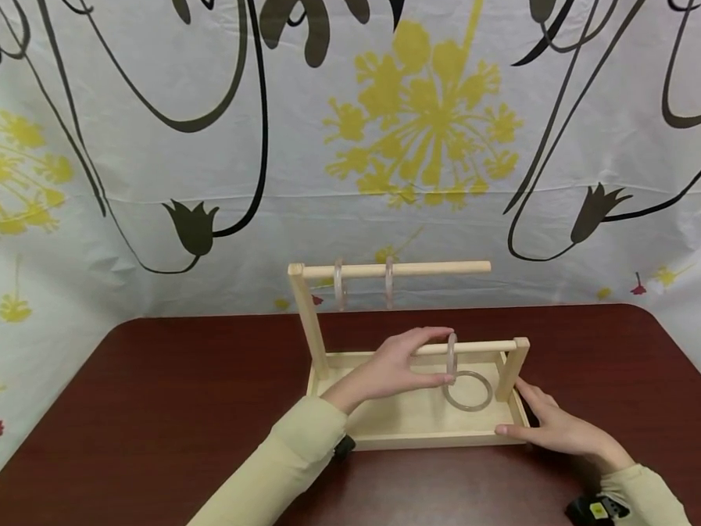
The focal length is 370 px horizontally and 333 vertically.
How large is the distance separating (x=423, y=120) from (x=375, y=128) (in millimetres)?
59

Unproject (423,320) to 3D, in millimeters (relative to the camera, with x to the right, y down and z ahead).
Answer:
(138, 121, 692)

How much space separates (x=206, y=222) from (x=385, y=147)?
0.933 ft

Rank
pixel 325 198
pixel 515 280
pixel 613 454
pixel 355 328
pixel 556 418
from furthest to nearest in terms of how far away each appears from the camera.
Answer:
pixel 355 328 → pixel 515 280 → pixel 325 198 → pixel 556 418 → pixel 613 454

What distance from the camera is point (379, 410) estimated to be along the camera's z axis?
52.9cm

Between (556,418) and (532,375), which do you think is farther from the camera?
(532,375)

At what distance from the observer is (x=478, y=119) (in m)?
0.439

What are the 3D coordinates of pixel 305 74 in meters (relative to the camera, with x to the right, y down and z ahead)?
(-0.048, -0.232, 0.427)

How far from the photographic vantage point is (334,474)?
1.535 ft

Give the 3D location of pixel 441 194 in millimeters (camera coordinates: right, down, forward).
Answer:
(128, -107, 515)

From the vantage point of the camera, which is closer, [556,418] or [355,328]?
[556,418]

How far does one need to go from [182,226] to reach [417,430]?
461mm

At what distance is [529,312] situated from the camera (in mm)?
671

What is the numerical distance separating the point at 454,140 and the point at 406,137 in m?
0.061

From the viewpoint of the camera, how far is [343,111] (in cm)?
45.1

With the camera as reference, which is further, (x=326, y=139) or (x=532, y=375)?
(x=532, y=375)

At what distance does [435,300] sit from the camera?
0.675 meters

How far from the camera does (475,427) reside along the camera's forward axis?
49.4cm

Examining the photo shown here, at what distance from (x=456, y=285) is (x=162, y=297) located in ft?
1.685

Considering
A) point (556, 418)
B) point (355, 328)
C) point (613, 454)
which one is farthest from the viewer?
point (355, 328)

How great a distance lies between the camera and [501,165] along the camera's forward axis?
1.560ft

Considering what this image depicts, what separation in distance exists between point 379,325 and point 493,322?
0.695 ft

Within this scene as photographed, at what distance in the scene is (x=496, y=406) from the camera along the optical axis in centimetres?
52.0
